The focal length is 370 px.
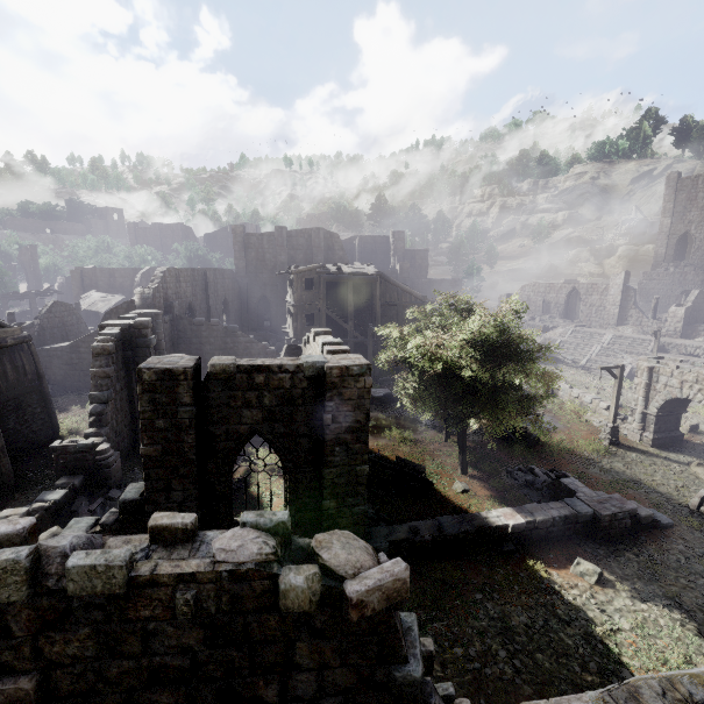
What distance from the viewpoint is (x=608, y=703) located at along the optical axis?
5871mm

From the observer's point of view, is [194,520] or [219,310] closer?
[194,520]

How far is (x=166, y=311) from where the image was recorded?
26644mm

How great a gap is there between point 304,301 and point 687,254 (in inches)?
2444

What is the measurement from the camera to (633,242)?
72.7 m

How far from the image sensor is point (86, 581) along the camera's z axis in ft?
11.5

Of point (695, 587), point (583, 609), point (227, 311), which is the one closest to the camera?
point (583, 609)

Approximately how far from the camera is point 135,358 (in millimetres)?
18508

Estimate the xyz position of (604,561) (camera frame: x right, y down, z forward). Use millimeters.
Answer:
(8473, 7028, 12854)

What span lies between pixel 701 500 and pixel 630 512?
5206 mm

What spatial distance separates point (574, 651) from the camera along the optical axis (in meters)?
9.61

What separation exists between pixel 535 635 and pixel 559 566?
325cm

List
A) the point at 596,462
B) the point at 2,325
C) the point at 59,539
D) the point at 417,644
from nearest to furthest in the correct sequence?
the point at 59,539
the point at 417,644
the point at 2,325
the point at 596,462

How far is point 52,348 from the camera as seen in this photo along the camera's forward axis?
25806 millimetres

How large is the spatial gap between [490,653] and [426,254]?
174ft

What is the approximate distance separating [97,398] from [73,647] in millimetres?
14627

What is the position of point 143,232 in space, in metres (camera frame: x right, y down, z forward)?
(-37.26, -21.47, 65.25)

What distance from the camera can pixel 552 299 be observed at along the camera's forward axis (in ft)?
154

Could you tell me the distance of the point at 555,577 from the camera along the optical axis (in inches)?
471

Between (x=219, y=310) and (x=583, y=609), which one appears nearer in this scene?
(x=583, y=609)

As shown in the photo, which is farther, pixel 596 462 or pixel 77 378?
pixel 77 378

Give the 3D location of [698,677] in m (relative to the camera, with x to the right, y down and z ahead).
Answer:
(5.44, 5.11, 6.07)

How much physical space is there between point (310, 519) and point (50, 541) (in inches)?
328
